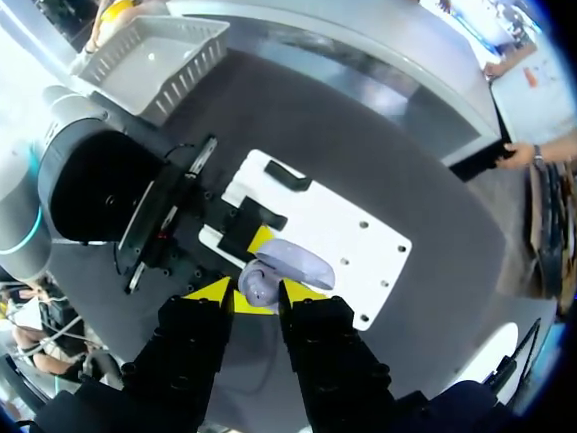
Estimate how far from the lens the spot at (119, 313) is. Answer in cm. About 26.2 cm from the camera.
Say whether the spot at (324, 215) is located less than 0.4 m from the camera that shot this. Yep.
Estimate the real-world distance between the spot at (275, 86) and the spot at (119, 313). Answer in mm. Roughly 499 mm in a straight line.
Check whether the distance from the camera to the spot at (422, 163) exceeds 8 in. Yep.
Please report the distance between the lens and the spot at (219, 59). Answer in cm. That's 31.3 cm.
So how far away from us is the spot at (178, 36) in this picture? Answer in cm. About 30.5 cm.
